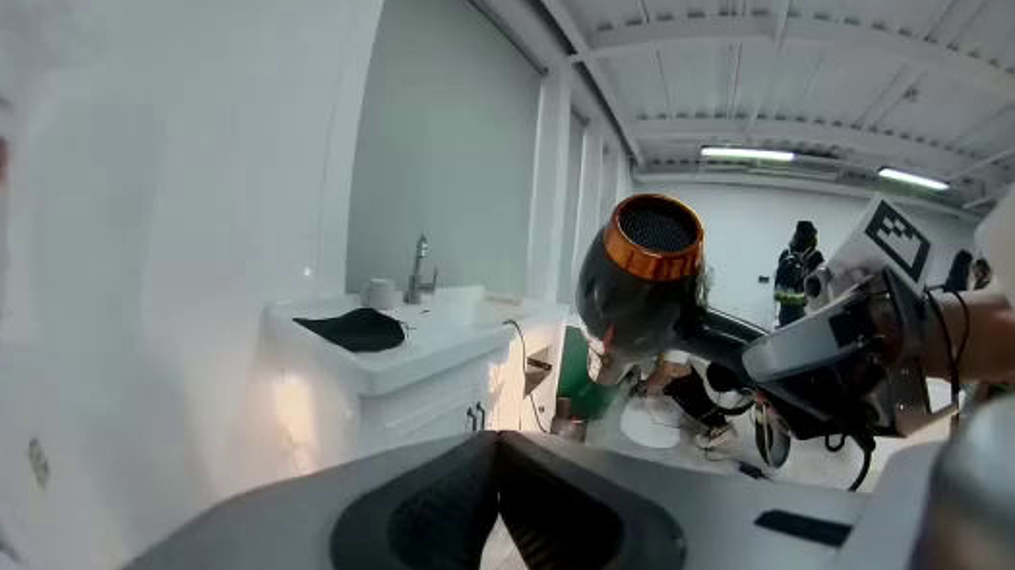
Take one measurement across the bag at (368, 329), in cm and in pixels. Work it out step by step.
Actual size ≈ 21.7 cm
Opposite edges: (308, 329), (403, 329)
Size in the image = 403 - 308 = 95 px
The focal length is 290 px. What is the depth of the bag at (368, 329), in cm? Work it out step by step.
Depth = focal length * actual size / size in the image = 290 * 21.7 / 95 = 66.2 cm
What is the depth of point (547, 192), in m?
2.131
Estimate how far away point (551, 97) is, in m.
2.074
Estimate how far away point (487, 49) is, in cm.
148.8
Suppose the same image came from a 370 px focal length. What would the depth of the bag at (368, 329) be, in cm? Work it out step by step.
Depth = focal length * actual size / size in the image = 370 * 21.7 / 95 = 84.5 cm
